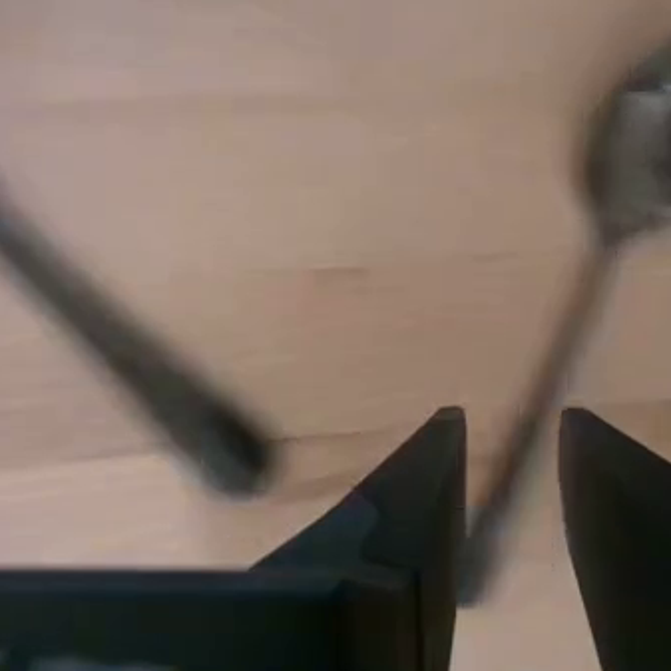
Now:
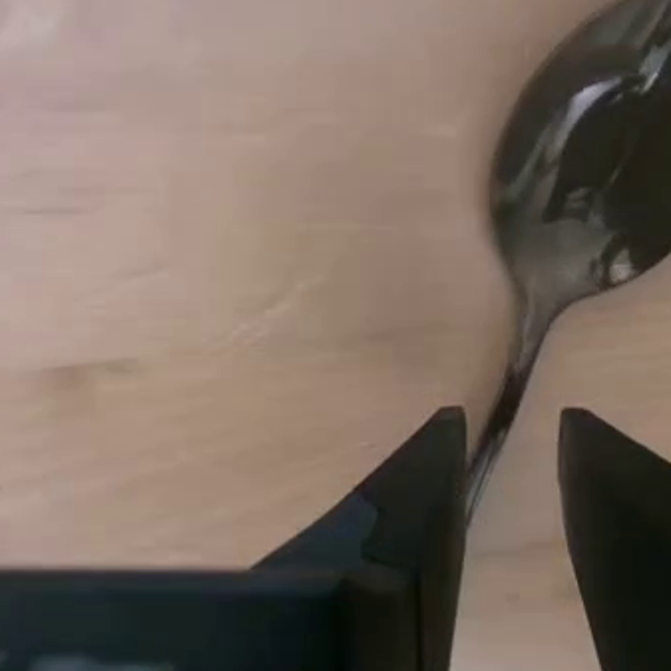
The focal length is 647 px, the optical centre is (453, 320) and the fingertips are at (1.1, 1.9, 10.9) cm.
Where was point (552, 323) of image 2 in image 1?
[622, 252]
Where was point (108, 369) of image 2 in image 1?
[347, 272]
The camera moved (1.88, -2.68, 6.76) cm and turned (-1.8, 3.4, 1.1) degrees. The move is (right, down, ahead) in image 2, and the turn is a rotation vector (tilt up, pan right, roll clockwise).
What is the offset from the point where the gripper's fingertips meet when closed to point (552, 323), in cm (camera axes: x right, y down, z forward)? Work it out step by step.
Same point in image 1: (622, 252)
Lens distortion: small
With the camera's turn undone = (622, 252) rotated by (1.8, -3.4, -1.1) degrees = (581, 230)
Disparity in y = 230 - 323 = -93 px
Pixels from centre = 230 - 320 = -90 px
Depth = (focal length × move down - pixels from centre × move ahead) / disparity = (647 × (-2.68) - (-90) × 6.76) / (-93) = (-1733.96 - (-608.4)) / (-93) = -1125.56 / (-93) = 12.1 cm
Right of the camera = (x - centre x) × depth / focal length = (552 - 453) × 12.1 / 647 = 1.9 cm
Down from the camera = (y - centre y) × depth / focal length = (323 - 320) × 12.1 / 647 = 0.1 cm
Offset = (right, down, depth) - fingertips = (1.9, 0.1, 12.1) - (1.1, 1.9, 10.9) = (0.8, -1.8, 1.2) cm
If I closed now, would that point be between the fingertips? no
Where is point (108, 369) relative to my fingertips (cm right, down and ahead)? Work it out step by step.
Same point in image 1: (347, 272)
Lens distortion: small
With the camera's turn undone = (347, 272) rotated by (1.8, -3.4, -1.1) degrees = (306, 253)
Disparity in x = 306 - 108 = 198 px
Pixels from centre = 306 - 453 = -147 px
Depth = (focal length × move right - pixels from centre × move ahead) / disparity = (647 × 1.88 - (-147) × 6.76) / 198 = (1216.36 - (-993.72)) / 198 = 2210.08 / 198 = 11.2 cm
Right of the camera = (x - centre x) × depth / focal length = (108 - 453) × 11.2 / 647 = -6.0 cm
Down from the camera = (y - centre y) × depth / focal length = (369 - 320) × 11.2 / 647 = 0.8 cm
Offset = (right, down, depth) - fingertips = (-6.0, 0.8, 11.2) - (1.1, 1.9, 10.9) = (-7.1, -1.1, 0.3) cm
If I closed now, would that point be between the fingertips? no
